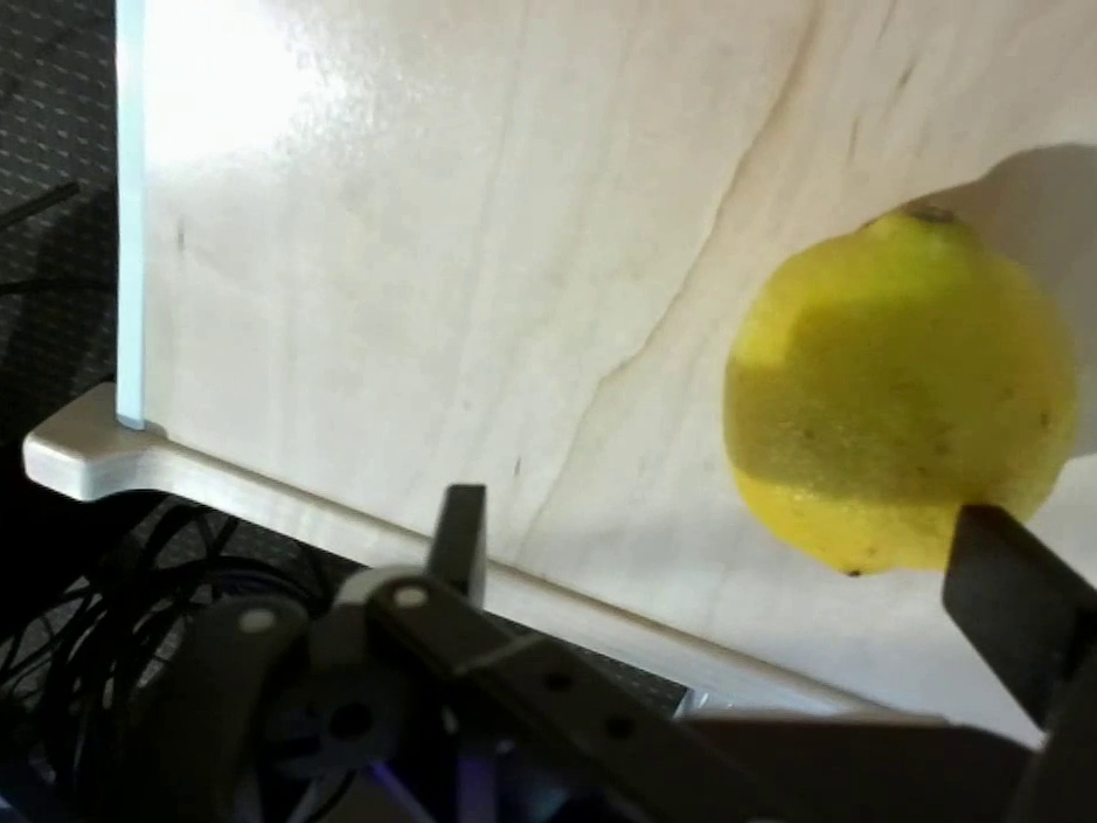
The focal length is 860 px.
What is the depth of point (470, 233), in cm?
22.1
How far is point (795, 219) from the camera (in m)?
0.203
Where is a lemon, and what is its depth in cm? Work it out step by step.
Position in the image: (896, 386)
Opposite edges: (739, 488), (1053, 303)
Size in pixels = √((1053 - 739)² + (488 - 303)²) = 364 px
Actual size ≈ 6.9 cm
Depth = focal length × actual size / size in pixels = 860 × 6.9 / 364 = 16.3 cm
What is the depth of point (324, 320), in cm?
24.2
